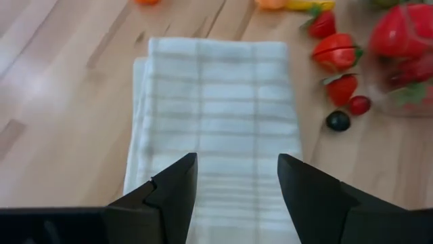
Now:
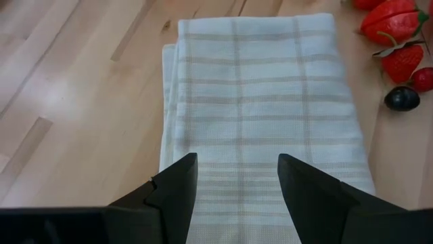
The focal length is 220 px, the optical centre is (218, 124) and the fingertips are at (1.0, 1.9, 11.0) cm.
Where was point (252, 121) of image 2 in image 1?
[209, 136]
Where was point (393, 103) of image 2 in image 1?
[331, 124]
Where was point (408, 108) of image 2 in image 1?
[341, 130]
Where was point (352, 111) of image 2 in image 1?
[295, 131]
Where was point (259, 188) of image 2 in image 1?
[214, 194]
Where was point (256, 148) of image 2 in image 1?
[212, 159]
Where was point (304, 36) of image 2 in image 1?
[260, 62]
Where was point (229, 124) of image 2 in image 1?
[189, 137]
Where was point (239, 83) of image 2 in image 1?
[201, 101]
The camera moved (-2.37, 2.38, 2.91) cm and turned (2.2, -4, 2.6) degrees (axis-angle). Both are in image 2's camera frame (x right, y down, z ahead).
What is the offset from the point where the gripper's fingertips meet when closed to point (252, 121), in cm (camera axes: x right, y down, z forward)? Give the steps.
In image 1: (209, 136)
Lens distortion: small
Without the rotation = (209, 136) rotated by (-2.2, 4, -2.6) degrees = (225, 145)
Disparity in x = 225 - 252 = -27 px
Pixels from centre = 225 - 218 = 7 px
Depth = (focal length * move right - pixels from centre * move ahead) / disparity = (220 * (-2.37) - 7 * 2.91) / (-27) = (-521.4 - 20.37) / (-27) = -541.77 / (-27) = 20.1 cm
Right of the camera = (x - centre x) * depth / focal length = (252 - 218) * 20.1 / 220 = 3.1 cm
Down from the camera = (y - centre y) * depth / focal length = (121 - 124) * 20.1 / 220 = -0.3 cm
Offset = (right, down, depth) - fingertips = (3.1, -0.3, 20.1) - (1.0, 1.9, 11.0) = (2.1, -2.2, 9.1) cm
Would closing now pinch that exact spot? no
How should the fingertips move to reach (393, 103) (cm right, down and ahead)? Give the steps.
In image 1: (331, 124)
Lens distortion: small
Without the rotation = (331, 124) rotated by (-2.2, 4, -2.6) degrees = (351, 127)
Disparity in x = 351 - 393 = -42 px
Pixels from centre = 351 - 218 = 133 px
Depth = (focal length * move right - pixels from centre * move ahead) / disparity = (220 * (-2.37) - 133 * 2.91) / (-42) = (-521.4 - 387.03) / (-42) = -908.43 / (-42) = 21.6 cm
Right of the camera ~ 17.5 cm
Down from the camera ~ -2.1 cm
Offset = (right, down, depth) - fingertips = (17.5, -2.1, 21.6) - (1.0, 1.9, 11.0) = (16.5, -4.0, 10.6) cm
Would closing now pinch that exact spot? no
